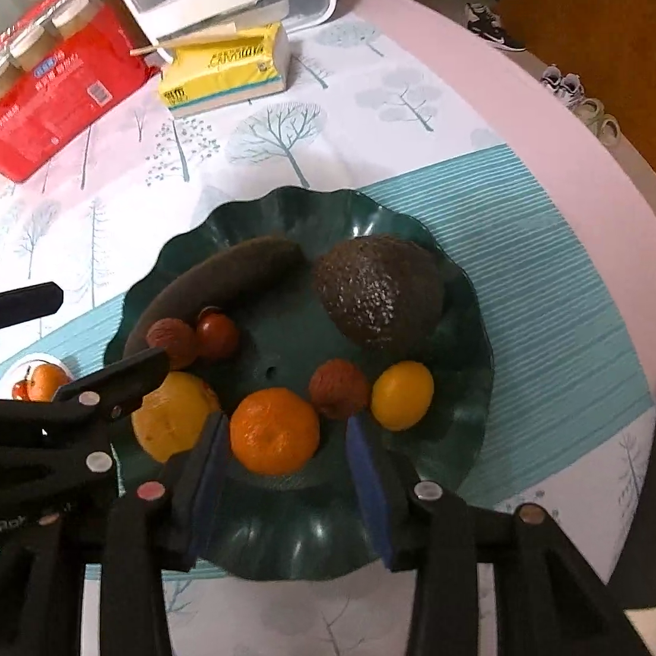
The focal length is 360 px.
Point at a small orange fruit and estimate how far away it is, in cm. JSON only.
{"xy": [274, 428], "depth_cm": 16.8}
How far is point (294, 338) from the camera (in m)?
0.218
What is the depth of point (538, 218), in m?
0.203
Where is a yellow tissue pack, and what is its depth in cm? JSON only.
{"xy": [244, 67], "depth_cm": 28.5}
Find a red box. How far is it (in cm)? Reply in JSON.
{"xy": [89, 72], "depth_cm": 34.8}
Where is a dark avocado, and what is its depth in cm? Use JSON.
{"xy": [380, 287], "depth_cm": 16.3}
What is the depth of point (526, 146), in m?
0.223
